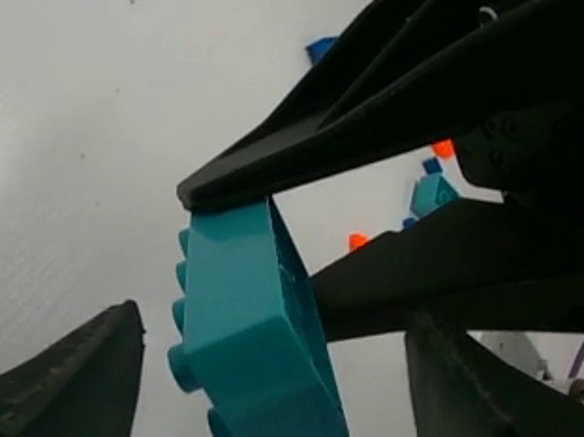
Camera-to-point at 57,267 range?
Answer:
36.4 cm
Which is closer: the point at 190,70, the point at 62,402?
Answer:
The point at 62,402
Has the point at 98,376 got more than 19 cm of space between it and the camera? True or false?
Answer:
False
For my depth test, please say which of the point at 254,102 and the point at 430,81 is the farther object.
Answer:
The point at 254,102
